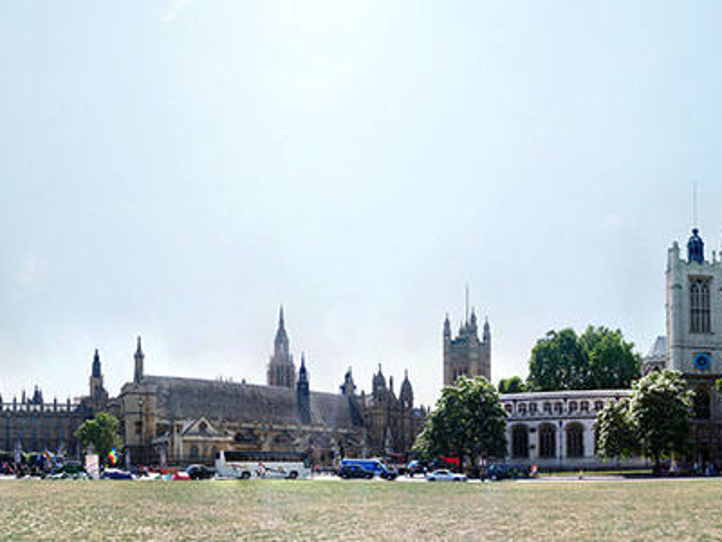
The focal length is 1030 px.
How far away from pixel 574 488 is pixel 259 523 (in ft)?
84.6

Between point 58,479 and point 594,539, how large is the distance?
53.3m

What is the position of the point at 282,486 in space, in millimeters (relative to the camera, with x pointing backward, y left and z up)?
(-59494, 4522, -12416)

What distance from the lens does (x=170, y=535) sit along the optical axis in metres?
30.1

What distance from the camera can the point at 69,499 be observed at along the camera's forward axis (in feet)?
147

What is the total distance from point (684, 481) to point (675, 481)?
0.56 m

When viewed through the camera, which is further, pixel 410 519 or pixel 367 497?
pixel 367 497

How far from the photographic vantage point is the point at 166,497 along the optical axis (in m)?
47.0

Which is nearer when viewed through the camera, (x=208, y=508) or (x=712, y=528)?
(x=712, y=528)

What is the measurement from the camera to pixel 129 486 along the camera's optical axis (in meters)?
58.4

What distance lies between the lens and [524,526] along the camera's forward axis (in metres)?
32.7

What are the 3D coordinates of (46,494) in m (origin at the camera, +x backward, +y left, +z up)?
(-48.73, 14.84, -10.50)

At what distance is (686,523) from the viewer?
3357cm

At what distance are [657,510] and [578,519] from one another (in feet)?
16.7

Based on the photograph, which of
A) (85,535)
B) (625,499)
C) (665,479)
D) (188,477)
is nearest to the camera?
(85,535)

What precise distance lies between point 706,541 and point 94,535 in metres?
17.3

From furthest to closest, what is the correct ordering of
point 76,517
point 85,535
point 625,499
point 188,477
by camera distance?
point 188,477, point 625,499, point 76,517, point 85,535

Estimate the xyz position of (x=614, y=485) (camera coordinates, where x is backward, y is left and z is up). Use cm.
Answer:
(-5974, -1468, -1238)

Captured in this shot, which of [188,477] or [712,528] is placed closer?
[712,528]

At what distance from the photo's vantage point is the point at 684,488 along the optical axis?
52821 millimetres

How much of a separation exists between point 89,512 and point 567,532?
17.5 m

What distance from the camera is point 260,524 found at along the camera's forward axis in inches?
1331

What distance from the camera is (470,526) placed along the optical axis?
3314cm
